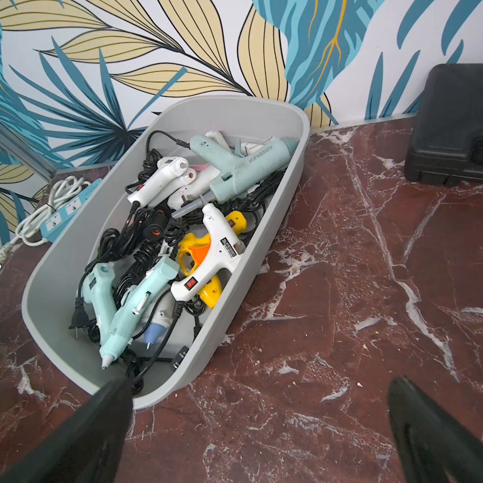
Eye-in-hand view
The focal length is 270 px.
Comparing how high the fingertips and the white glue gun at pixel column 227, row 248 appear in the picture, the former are lower.
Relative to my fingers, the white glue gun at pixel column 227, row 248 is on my left.
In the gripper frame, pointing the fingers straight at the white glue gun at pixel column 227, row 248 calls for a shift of 1.7 inches left and 3.5 inches down.
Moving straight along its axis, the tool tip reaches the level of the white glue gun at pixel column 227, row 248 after 10.3 inches.
